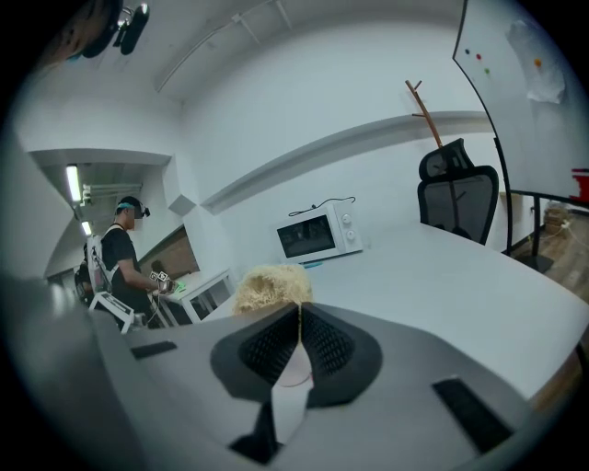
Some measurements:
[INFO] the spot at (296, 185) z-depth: 42.2 inches.
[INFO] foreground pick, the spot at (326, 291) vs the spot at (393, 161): The spot at (326, 291).
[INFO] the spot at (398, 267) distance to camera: 14.7 inches.
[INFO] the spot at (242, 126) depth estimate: 38.4 inches.
